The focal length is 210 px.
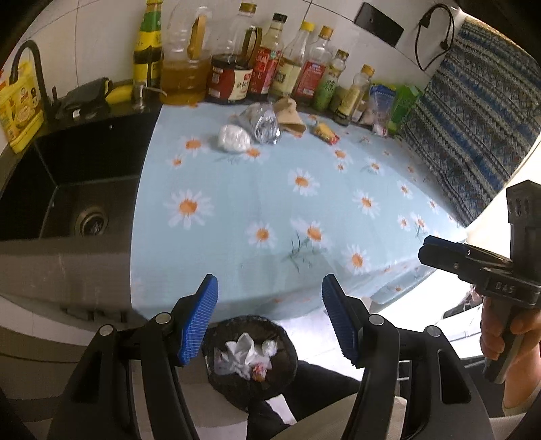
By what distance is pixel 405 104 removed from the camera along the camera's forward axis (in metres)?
0.559

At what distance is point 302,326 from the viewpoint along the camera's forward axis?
1066 mm

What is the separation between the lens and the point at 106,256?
190 millimetres

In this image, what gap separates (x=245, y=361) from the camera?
1.624 feet

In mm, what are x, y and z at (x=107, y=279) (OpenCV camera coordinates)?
(-186, 60, 178)

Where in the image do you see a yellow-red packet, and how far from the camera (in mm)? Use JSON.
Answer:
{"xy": [325, 132], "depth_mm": 433}

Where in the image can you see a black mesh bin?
(250, 362)

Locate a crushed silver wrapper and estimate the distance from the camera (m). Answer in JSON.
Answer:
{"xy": [262, 123], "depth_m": 0.333}

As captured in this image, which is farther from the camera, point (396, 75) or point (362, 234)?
point (396, 75)

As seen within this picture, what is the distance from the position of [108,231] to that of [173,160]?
0.280 m

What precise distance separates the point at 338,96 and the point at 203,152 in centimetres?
45.6

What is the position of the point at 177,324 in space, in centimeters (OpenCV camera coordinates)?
(-3.9, 4.1, 7.3)

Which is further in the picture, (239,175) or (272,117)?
(272,117)

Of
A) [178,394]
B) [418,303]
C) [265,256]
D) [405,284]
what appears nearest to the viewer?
[178,394]

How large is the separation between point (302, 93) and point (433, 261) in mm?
525

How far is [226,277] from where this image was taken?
22.4 cm

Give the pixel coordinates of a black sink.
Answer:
(68, 189)

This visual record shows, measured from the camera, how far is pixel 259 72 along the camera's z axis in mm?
400

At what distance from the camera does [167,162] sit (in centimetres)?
28.6

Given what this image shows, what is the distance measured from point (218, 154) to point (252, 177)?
7.4 cm

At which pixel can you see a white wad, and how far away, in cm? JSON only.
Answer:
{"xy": [233, 137], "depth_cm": 30.6}

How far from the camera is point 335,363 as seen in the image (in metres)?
0.984
